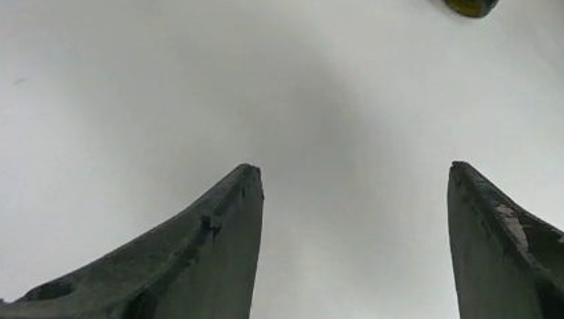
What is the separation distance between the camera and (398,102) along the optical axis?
0.272 m

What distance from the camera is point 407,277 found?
0.829 feet

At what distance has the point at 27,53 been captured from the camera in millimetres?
253

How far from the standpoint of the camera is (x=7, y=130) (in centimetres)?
24.5

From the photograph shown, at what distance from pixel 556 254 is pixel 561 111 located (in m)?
0.225

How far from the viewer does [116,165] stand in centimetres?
24.7

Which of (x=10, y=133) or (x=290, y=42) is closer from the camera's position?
(x=10, y=133)

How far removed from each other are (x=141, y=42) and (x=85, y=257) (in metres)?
0.092

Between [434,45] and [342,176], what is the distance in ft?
0.276

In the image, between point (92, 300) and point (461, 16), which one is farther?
point (461, 16)

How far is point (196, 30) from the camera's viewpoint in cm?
26.6

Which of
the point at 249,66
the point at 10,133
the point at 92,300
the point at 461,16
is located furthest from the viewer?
the point at 461,16

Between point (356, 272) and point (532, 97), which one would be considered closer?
point (356, 272)

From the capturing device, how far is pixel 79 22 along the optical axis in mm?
260

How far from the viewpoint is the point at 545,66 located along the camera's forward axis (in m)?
0.289

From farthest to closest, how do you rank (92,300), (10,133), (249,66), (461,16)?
1. (461,16)
2. (249,66)
3. (10,133)
4. (92,300)

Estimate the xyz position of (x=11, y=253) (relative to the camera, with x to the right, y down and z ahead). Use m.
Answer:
(-0.098, 0.034, 0.235)

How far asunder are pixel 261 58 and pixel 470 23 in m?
0.111

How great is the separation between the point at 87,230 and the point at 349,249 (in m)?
0.104

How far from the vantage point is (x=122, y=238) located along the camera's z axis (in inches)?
9.49

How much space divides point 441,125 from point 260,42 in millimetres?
94

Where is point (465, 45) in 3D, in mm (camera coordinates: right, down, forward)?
(94, -58, 285)

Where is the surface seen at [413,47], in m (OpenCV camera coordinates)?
(0.065, -0.055, 0.280)
